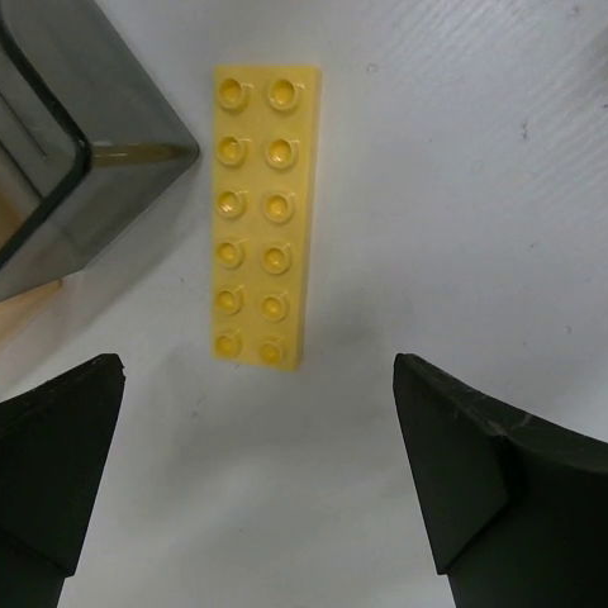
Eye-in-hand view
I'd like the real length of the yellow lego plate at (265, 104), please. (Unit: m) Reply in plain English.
I'd say 0.092 metres.
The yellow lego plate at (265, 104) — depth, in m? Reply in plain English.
Somewhere near 0.146 metres.
